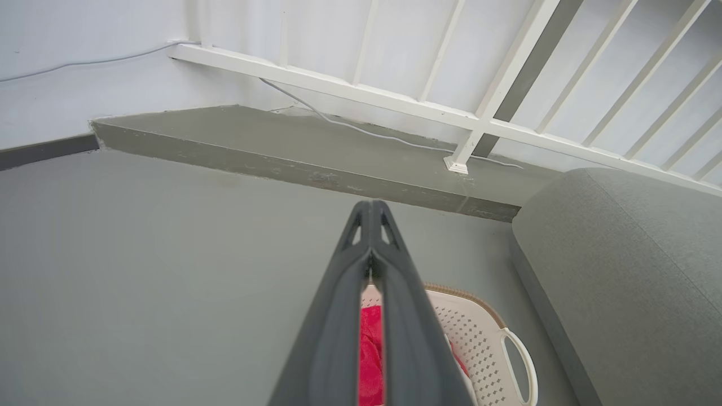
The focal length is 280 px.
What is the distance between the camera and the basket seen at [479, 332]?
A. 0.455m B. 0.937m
A.
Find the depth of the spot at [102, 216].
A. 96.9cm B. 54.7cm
B.
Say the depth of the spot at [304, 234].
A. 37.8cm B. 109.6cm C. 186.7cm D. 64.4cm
D.
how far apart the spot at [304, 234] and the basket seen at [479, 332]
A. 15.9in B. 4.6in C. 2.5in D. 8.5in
A.
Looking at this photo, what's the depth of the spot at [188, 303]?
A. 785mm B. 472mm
B.
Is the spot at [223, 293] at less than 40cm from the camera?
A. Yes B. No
B.
